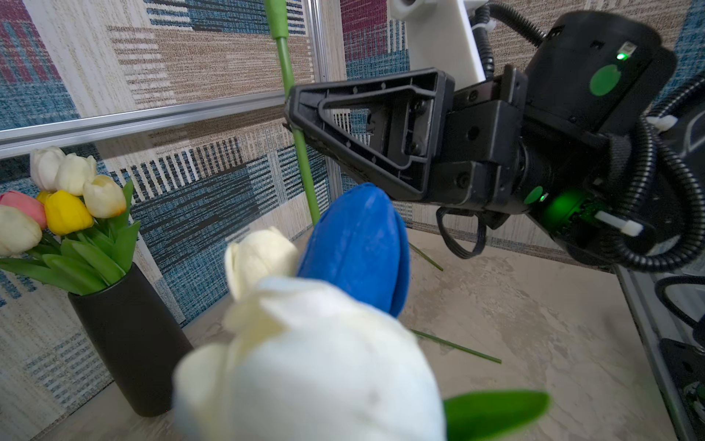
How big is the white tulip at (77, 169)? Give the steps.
Real size ~ 3.8 cm
Edges: (70, 192), (82, 157)
Apparent size = sqrt((82 - 70)**2 + (192 - 157)**2) = 37 px
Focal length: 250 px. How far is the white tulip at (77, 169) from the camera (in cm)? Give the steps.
Distance from the camera = focal length * real size / apparent size = 250 * 3.8 / 37 = 25.7 cm
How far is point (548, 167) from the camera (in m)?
0.179
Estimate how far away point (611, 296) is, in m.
0.457
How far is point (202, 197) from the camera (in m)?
0.545
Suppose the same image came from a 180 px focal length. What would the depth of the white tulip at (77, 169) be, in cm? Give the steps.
Distance from the camera = focal length * real size / apparent size = 180 * 3.8 / 37 = 18.5 cm
